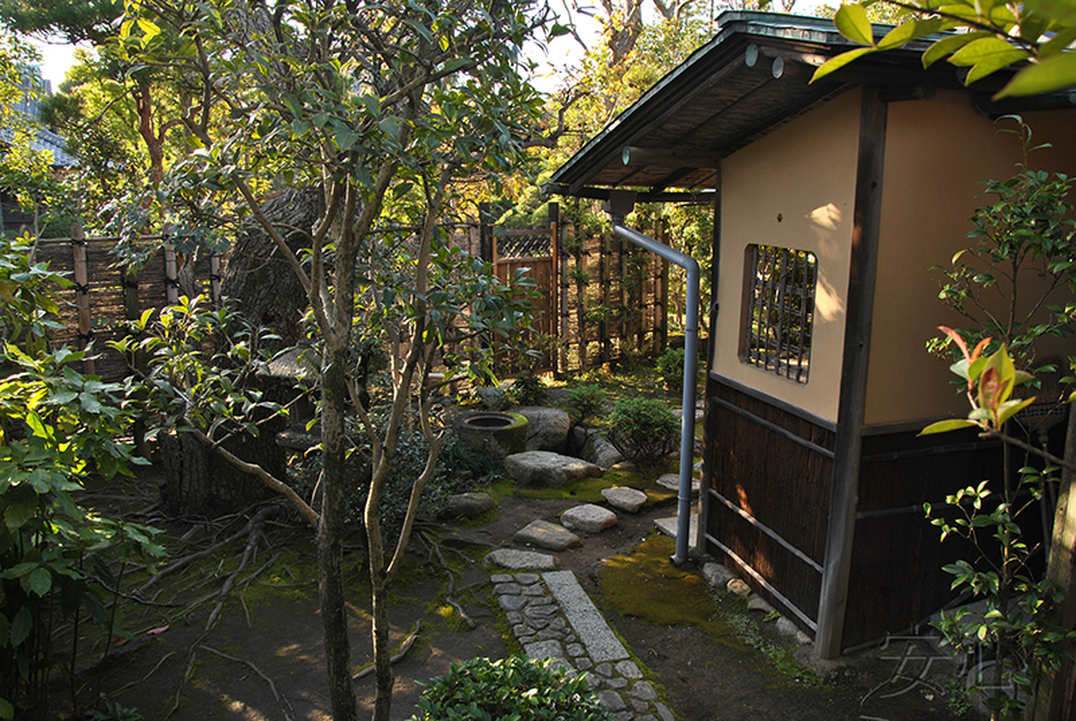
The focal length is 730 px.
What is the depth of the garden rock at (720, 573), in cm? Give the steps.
Edges: (703, 565), (727, 583)
Physical size ≈ 22.9 cm
Size in pixels = √((727 - 703)² + (583 - 565)²) = 30 px
Depth = focal length × physical size / size in pixels = 730 × 22.9 / 30 = 557.2 cm
